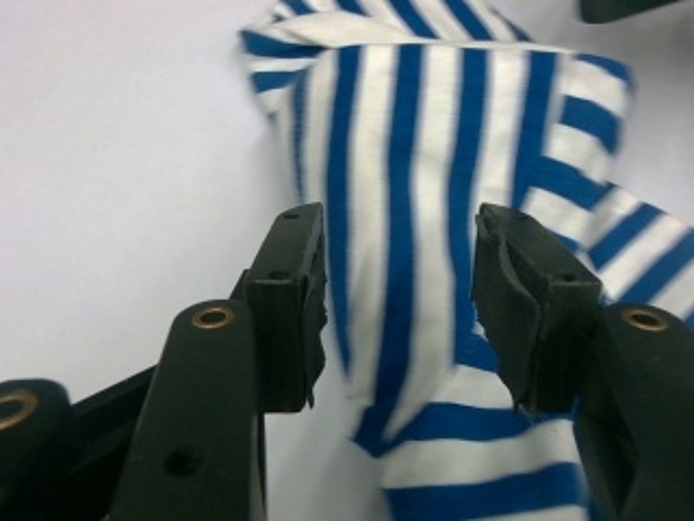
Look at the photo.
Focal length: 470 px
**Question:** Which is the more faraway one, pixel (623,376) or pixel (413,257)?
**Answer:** Pixel (413,257) is further away.

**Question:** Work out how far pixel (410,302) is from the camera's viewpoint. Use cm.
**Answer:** About 14.8 centimeters from the camera.

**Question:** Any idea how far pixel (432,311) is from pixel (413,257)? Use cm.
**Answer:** The distance is about 1.9 centimeters.

